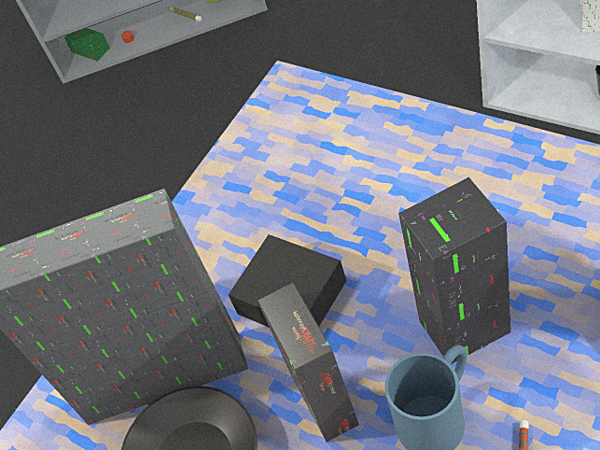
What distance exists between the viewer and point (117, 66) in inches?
111.29

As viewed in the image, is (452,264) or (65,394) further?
(65,394)

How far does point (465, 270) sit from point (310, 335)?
0.161 metres

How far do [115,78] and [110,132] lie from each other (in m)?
0.225

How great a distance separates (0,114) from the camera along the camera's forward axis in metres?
2.807

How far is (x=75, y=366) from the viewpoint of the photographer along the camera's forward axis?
0.955m

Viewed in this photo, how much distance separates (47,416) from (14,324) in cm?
23.5

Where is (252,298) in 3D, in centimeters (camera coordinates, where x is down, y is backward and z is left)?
(8.5, -105.5, 5.5)

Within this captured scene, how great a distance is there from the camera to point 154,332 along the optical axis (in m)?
0.948

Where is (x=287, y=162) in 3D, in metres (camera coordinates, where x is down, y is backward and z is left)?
(-0.084, -1.229, 0.016)

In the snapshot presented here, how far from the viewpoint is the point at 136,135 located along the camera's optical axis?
2.626 meters

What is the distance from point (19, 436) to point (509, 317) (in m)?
0.579

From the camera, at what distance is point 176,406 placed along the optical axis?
1.025m

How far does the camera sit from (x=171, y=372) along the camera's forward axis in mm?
1013

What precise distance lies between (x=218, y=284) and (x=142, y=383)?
6.87 inches

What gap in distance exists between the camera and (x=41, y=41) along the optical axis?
8.840ft

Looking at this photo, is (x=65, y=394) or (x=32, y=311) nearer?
(x=32, y=311)

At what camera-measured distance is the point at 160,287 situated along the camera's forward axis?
0.893 metres

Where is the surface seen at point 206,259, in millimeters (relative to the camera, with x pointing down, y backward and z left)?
(44, -1160, 119)

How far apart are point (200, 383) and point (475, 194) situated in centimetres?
39.2
